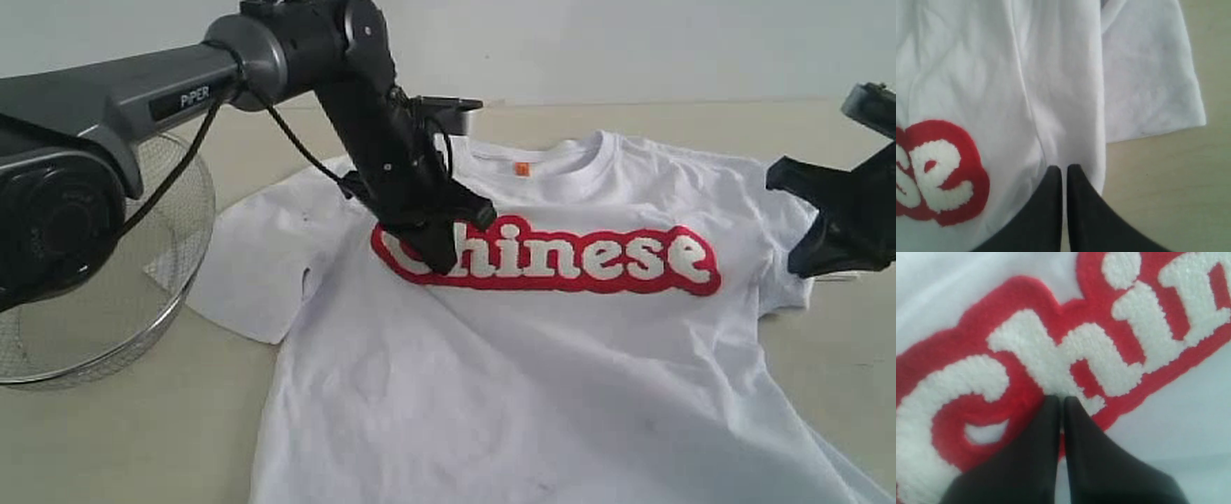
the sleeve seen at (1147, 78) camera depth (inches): 5.1
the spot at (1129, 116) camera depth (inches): 5.2
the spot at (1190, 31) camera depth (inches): 4.8
